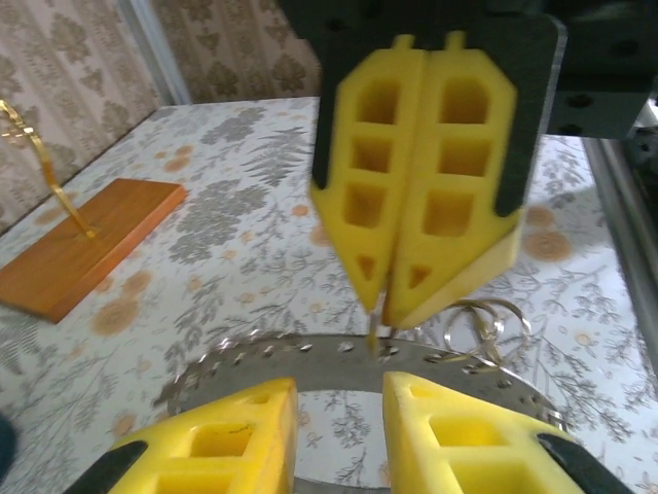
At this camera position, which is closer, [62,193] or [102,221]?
[62,193]

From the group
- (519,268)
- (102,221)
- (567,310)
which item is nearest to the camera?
(567,310)

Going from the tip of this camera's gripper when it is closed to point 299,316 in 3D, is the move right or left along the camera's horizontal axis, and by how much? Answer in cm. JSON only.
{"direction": "left", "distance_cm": 3.0}

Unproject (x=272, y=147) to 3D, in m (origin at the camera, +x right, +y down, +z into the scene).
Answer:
(-0.085, -0.143, 0.574)

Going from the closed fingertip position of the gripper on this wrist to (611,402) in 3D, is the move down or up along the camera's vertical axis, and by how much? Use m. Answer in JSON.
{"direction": "down", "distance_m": 0.062}

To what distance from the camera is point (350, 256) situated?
0.321 feet

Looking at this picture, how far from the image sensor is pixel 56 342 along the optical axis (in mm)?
367

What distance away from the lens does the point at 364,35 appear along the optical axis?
0.312ft

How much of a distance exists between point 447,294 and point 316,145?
0.05m

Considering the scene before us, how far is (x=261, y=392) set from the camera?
3.21 inches

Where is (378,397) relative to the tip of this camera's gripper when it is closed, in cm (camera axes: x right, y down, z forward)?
(3.0, 6.9, 18.1)

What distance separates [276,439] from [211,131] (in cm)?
65.6

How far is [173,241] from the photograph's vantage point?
0.45 metres

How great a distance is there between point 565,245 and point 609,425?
0.16 meters

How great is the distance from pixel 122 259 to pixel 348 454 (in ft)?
1.08

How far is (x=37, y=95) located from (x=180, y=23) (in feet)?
0.92

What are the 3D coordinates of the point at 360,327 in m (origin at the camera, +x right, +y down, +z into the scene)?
(0.022, 0.064, 0.321)

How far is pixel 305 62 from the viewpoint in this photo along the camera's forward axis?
70.3cm

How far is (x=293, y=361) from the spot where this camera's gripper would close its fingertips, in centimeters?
2.1

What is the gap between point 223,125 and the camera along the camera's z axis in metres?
0.67

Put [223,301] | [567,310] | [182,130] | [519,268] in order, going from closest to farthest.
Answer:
[567,310] < [519,268] < [223,301] < [182,130]

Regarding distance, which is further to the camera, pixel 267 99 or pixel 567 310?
pixel 267 99

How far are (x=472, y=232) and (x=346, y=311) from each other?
257 millimetres

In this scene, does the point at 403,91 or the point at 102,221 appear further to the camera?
the point at 102,221

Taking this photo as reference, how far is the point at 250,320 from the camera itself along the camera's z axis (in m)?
0.35

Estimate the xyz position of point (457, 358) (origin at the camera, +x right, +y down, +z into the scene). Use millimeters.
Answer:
(33, 30, 107)

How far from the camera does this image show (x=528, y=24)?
79mm
